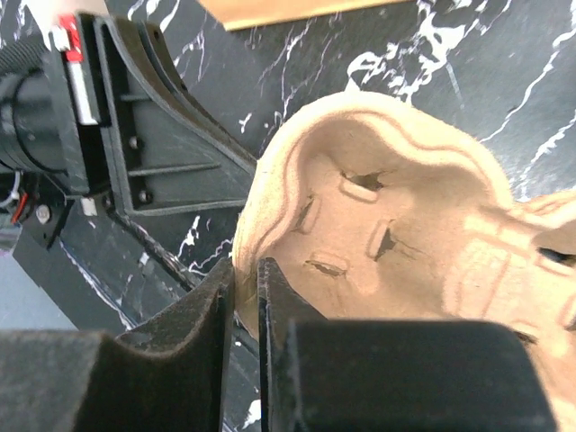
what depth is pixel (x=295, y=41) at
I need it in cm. Pixel (x=295, y=41) sits about 29.7 centimetres away.
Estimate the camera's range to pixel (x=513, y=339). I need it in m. Estimated at 0.034 metres.
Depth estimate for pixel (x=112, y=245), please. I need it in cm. Looks like 37.3 centimetres.
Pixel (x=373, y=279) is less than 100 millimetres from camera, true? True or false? False
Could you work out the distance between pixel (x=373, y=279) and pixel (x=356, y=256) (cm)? My estimate is 1.3 centimetres.
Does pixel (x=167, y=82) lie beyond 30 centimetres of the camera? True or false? False
